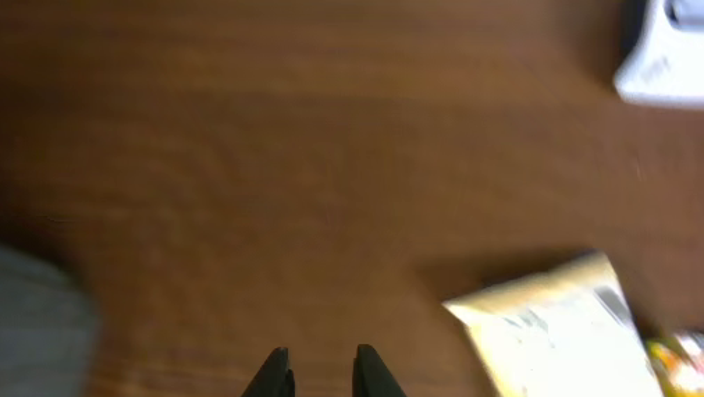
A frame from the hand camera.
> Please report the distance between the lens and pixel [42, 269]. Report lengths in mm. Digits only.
307
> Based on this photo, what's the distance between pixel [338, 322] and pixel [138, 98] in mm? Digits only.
285
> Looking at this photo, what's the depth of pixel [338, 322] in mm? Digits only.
364
